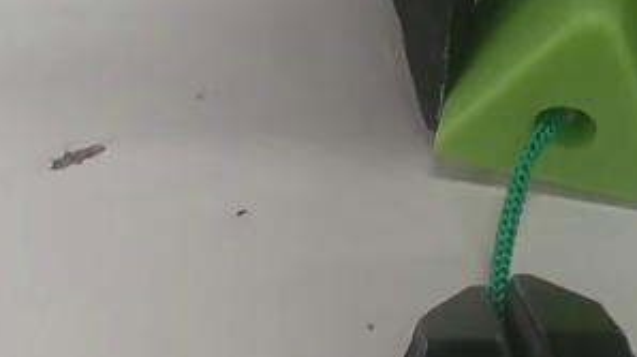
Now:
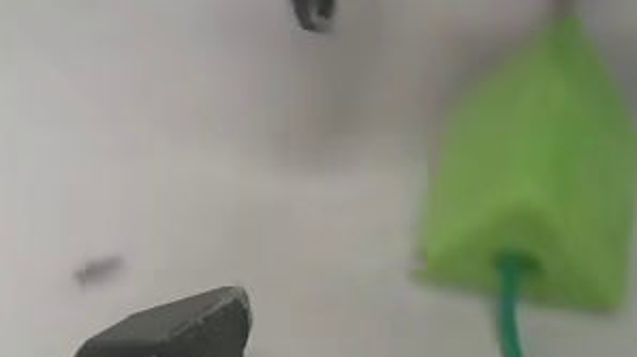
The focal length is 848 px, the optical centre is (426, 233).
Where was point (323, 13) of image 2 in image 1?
moved
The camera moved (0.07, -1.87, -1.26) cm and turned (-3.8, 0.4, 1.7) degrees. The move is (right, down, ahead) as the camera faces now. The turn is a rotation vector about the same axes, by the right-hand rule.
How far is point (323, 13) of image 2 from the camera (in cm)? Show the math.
In image 1: it moved, so can't triangulate
Estimated depth ≈ 11.0 cm
